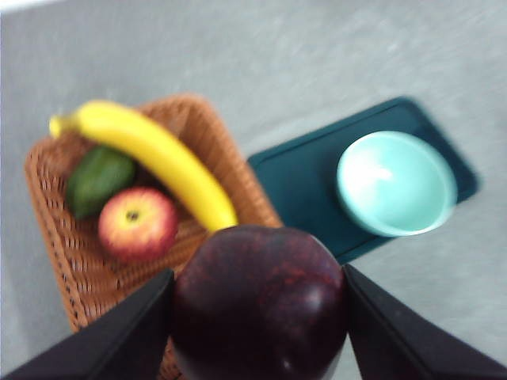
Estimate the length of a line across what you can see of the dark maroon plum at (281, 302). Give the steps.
Actual size ≈ 5.0 cm
Endpoints: (173, 302), (344, 302)
Size in the image = 344 - 173 = 171 px
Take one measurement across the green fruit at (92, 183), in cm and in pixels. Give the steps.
Actual size ≈ 7.3 cm
Endpoints: (68, 205), (125, 155)
Size in the image = √((125 - 68)² + (205 - 155)²) = 76 px
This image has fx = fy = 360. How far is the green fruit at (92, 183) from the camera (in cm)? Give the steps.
Depth = focal length · actual size / size in the image = 360 · 7.3 / 76 = 34.6 cm
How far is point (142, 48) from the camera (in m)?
0.497
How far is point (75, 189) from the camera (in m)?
0.346
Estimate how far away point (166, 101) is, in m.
0.385
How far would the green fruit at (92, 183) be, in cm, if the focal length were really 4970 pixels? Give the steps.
Depth = focal length · actual size / size in the image = 4970 · 7.3 / 76 = 477.4 cm
